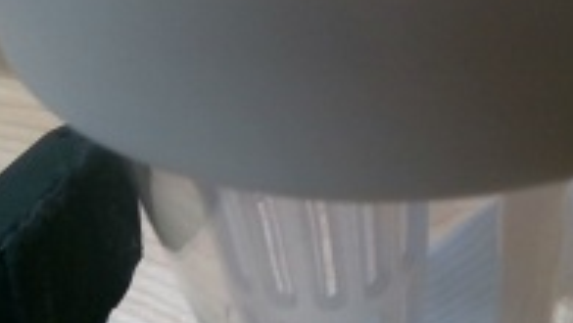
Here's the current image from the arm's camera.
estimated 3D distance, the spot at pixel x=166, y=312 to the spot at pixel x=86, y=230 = 137 millimetres
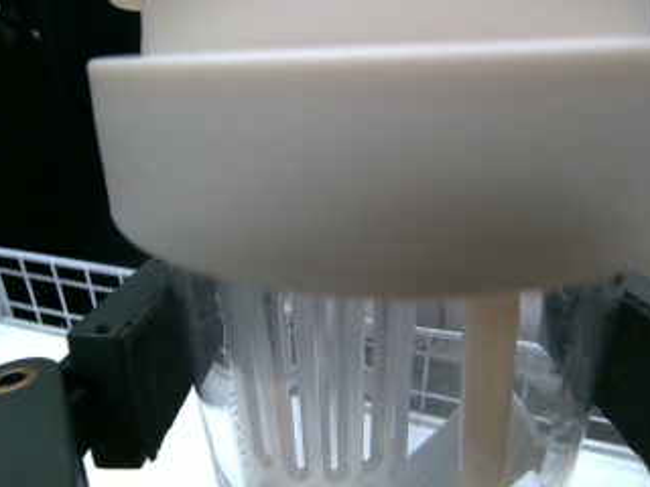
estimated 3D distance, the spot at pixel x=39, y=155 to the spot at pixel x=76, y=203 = 156 millimetres
